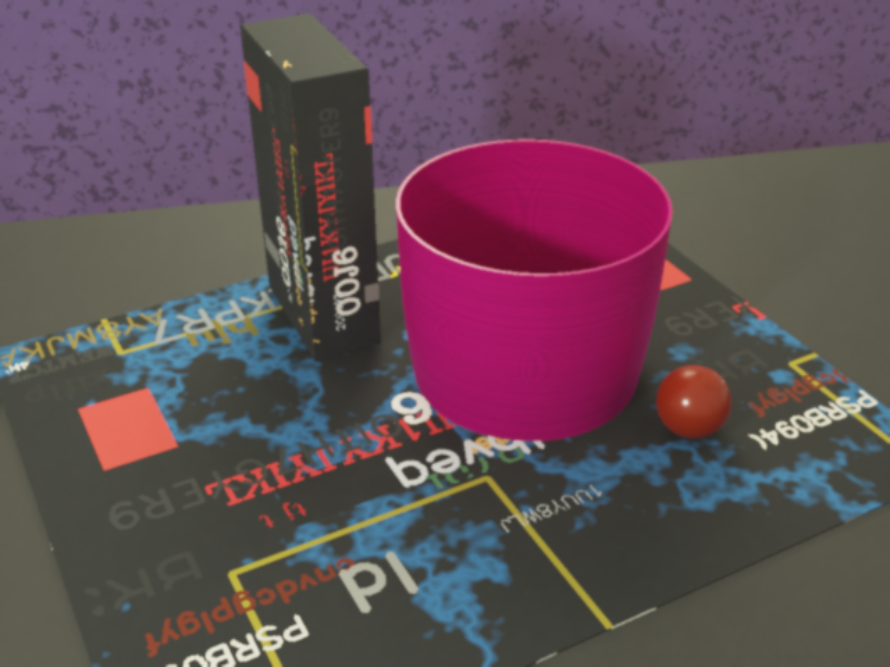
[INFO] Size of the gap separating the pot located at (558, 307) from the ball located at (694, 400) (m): 0.015 m
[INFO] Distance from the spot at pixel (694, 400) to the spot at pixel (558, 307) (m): 0.097 m
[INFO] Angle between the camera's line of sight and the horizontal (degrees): 36 degrees
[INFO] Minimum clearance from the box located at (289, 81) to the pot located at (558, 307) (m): 0.016 m
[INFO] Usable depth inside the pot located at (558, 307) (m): 0.108 m
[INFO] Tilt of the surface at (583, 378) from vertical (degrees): 5 degrees
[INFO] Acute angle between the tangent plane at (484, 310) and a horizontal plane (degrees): 89 degrees
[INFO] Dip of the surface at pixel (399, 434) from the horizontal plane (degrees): 0 degrees
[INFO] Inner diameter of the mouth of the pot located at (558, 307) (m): 0.144 m
